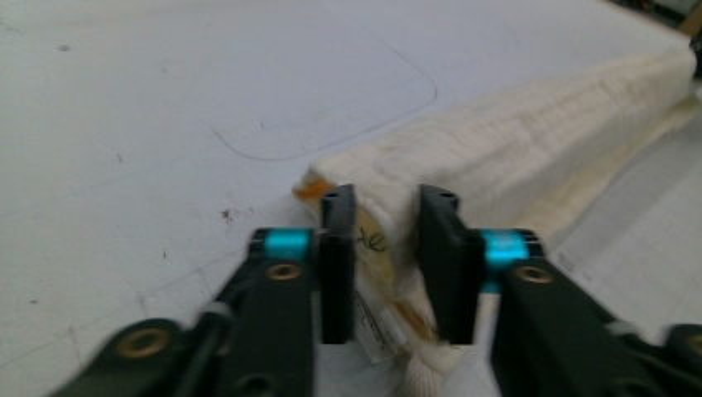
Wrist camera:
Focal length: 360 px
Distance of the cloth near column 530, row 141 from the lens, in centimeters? Approximately 14.5 cm.
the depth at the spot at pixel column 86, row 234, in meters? Approximately 0.132 m.
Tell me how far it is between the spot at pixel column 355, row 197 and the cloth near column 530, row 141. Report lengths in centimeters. Approximately 9.2 cm.
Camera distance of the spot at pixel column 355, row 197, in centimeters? Approximately 9.2 cm.
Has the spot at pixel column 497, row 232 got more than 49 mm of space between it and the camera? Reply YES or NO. YES.
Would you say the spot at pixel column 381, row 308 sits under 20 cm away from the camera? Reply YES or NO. YES.
